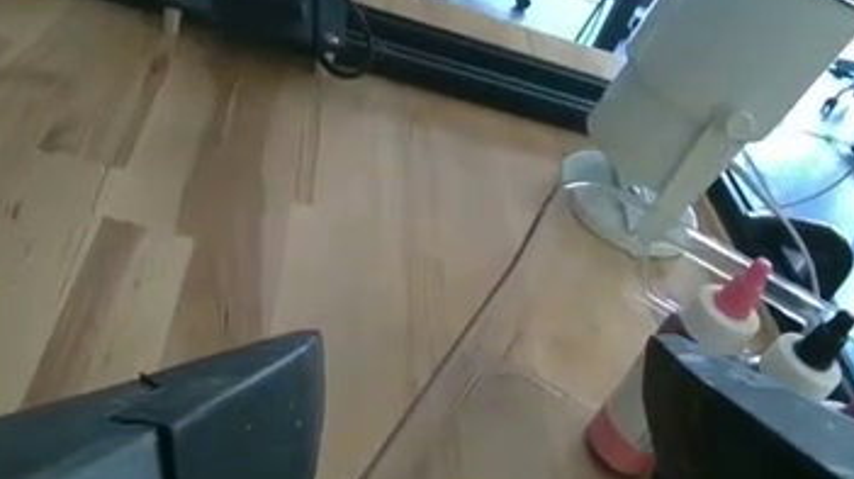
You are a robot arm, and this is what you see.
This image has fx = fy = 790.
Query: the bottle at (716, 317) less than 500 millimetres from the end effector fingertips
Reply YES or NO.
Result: YES
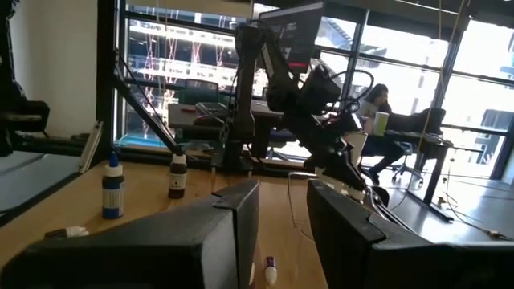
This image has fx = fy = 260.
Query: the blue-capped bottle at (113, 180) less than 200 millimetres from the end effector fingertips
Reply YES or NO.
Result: NO
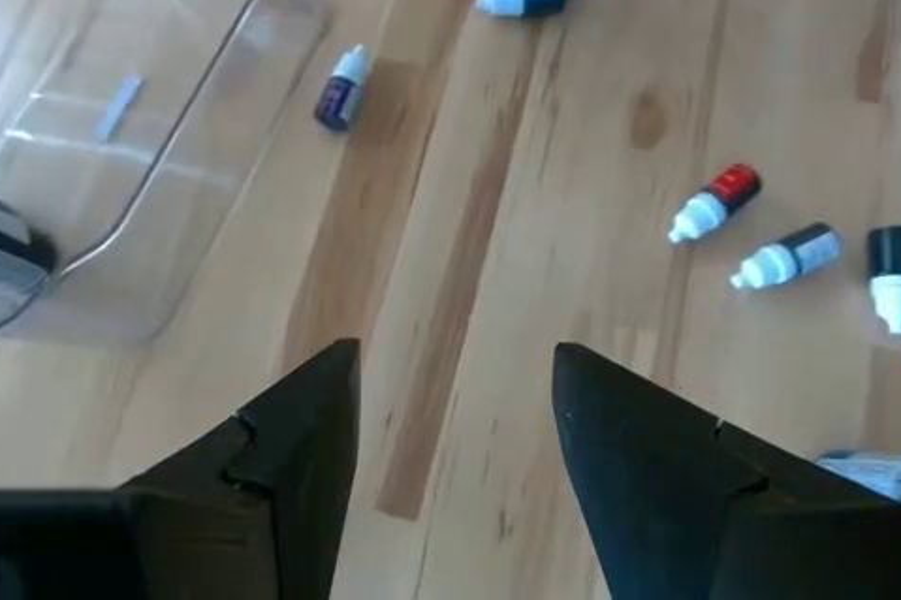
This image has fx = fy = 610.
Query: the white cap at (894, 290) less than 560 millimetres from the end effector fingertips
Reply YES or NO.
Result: YES
